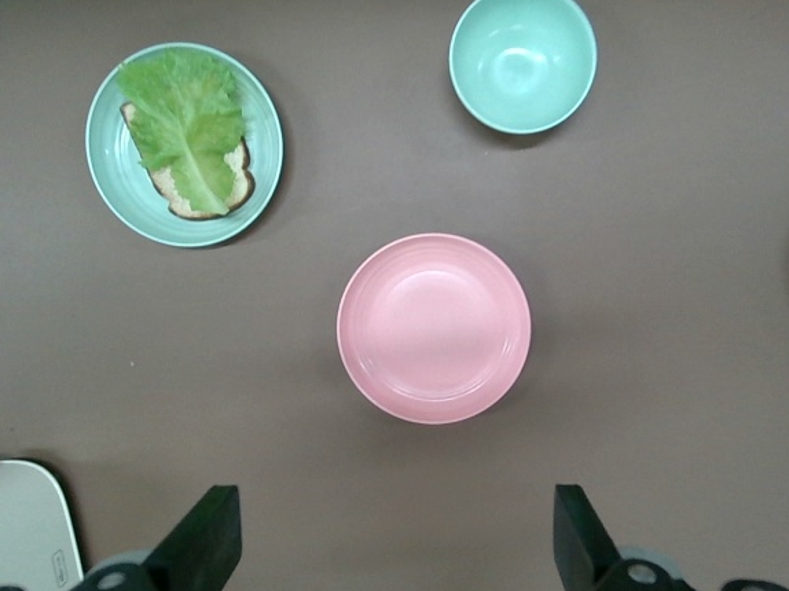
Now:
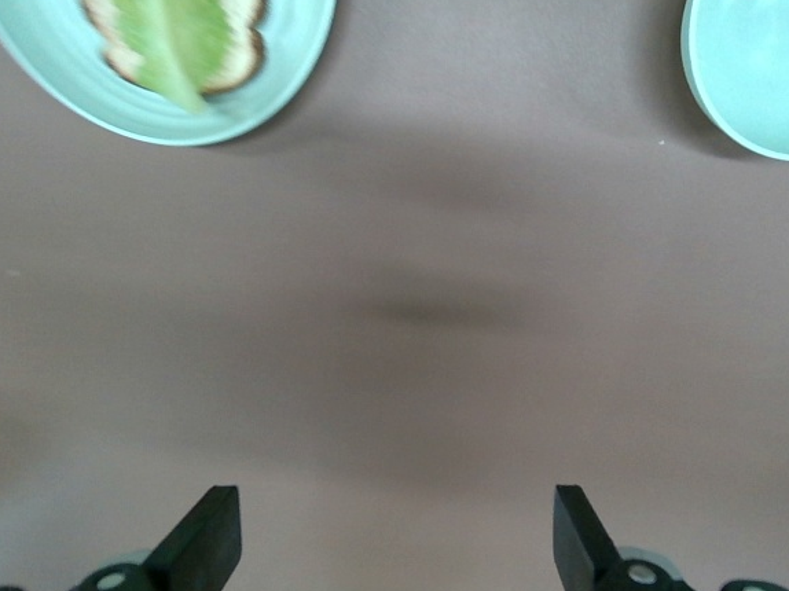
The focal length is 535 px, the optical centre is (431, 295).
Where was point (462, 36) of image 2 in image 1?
[356, 137]
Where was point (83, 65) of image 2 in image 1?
[158, 219]
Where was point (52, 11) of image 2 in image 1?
[139, 197]
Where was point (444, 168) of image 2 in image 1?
[371, 209]
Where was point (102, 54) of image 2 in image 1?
[167, 208]
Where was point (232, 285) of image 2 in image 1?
[267, 324]
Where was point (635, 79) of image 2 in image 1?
[456, 126]
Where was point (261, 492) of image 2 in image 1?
[322, 479]
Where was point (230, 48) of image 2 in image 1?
[235, 182]
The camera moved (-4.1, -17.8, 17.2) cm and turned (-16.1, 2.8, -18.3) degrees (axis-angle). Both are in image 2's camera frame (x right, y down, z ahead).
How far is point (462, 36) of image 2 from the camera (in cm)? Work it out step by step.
In image 1: (356, 137)
Lens distortion: small
With the camera's turn undone = (356, 137) rotated by (16.1, -2.8, 18.3) degrees = (405, -69)
Shift in y = -69 - 36 = -105 px
Pixels from centre = -69 - 295 = -364 px
Depth = (focal length * move down - pixels from centre * move ahead) / shift = (535 * (-17.8) - (-364) * 17.2) / (-105) = (-9523 - (-6260.8)) / (-105) = -3262.2 / (-105) = 31.1 cm
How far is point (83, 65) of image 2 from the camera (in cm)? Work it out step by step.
In image 1: (158, 219)
Lens distortion: small
With the camera's turn undone = (158, 219) rotated by (16.1, -2.8, 18.3) degrees = (161, -50)
Shift in y = -50 - 65 = -115 px
Pixels from centre = -50 - 295 = -345 px
Depth = (focal length * move down - pixels from centre * move ahead) / shift = (535 * (-17.8) - (-345) * 17.2) / (-115) = (-9523 - (-5934)) / (-115) = -3589 / (-115) = 31.2 cm
